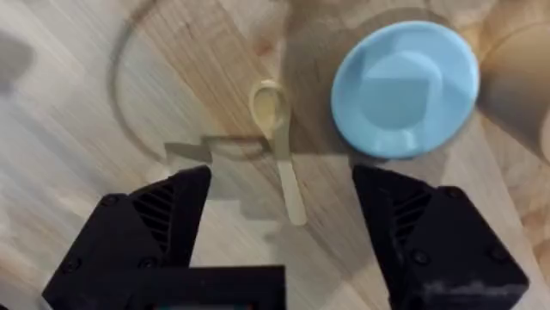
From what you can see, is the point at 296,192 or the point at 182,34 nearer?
the point at 182,34

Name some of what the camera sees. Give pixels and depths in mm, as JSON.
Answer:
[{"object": "small wooden spoon", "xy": [279, 146], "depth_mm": 206}]

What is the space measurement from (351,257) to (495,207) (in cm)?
11.0

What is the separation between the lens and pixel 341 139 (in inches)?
7.99

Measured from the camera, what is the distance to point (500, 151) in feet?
0.661

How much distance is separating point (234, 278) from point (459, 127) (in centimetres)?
16.8

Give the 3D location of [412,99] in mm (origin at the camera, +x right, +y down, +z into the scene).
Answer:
(79, -30, 184)

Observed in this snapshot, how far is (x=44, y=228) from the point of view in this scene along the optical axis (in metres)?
0.256

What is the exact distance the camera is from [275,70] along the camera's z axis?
0.184 meters

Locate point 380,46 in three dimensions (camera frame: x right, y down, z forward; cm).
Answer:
(5.4, -5.6, 16.8)

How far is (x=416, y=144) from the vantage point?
0.631ft

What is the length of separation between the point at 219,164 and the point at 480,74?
0.168m

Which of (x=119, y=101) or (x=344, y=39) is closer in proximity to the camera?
(x=344, y=39)

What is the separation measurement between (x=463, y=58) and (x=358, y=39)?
56 mm

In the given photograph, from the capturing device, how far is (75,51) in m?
0.184

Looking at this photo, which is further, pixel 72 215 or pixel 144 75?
pixel 72 215

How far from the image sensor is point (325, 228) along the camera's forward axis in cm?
24.1

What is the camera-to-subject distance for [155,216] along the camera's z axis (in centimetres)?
14.3
